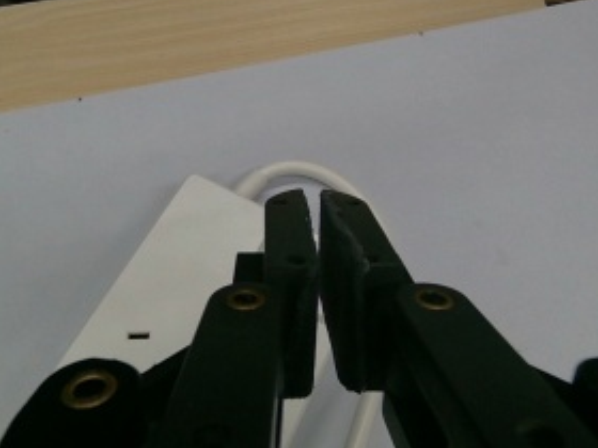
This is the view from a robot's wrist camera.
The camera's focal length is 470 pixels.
[INFO] more distant: the spot at (502,88) or the spot at (95,105): spot at (502,88)
[INFO] distant one of the spot at (376,269), the spot at (481,274): spot at (481,274)
[INFO] the spot at (206,199) observed depth (m): 0.193
[INFO] 3D dist the spot at (481,274) to the spot at (206,199) (m): 0.134
[INFO] estimated 3D distance, the spot at (95,105) to the spot at (502,88) (m): 0.227
[INFO] the spot at (458,9) vs the spot at (500,199) depth delta (m): 0.080
[INFO] Euclidean the spot at (376,269)–the spot at (458,9) (m): 0.304
